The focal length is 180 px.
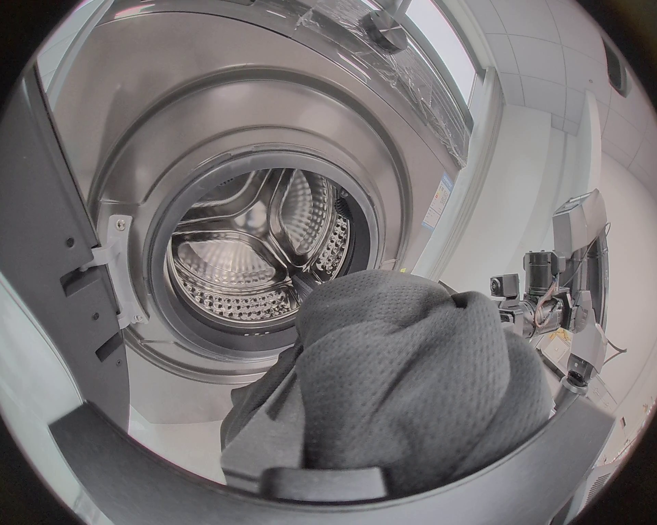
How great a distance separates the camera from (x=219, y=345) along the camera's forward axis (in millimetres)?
226

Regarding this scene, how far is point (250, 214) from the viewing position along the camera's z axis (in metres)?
0.417

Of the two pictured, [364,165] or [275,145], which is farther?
[364,165]

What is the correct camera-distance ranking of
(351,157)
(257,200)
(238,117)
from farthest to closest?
(257,200) > (351,157) > (238,117)

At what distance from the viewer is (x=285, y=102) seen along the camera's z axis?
4.80 inches

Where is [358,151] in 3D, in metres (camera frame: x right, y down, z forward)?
(0.034, -0.127, 0.183)

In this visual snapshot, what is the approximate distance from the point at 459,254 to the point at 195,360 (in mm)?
2529

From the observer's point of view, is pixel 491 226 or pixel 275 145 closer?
pixel 275 145

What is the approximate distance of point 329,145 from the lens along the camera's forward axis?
6.47 inches

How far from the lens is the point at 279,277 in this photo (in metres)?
0.576

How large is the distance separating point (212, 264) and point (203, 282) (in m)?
0.058

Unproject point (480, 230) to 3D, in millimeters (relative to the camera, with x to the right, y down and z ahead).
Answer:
(1824, -379, 1704)

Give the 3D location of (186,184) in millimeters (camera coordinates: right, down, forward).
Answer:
(-118, -64, 115)

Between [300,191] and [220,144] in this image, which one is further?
[300,191]

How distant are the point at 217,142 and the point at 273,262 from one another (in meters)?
0.441

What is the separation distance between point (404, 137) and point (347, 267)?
233mm

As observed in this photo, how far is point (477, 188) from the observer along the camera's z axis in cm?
153.8

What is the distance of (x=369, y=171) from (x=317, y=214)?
14.37 inches

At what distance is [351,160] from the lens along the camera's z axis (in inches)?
7.30

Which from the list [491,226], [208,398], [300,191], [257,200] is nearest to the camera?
[208,398]

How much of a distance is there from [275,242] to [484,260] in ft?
7.702

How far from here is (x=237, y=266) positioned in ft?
1.590

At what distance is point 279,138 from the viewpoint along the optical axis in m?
0.138
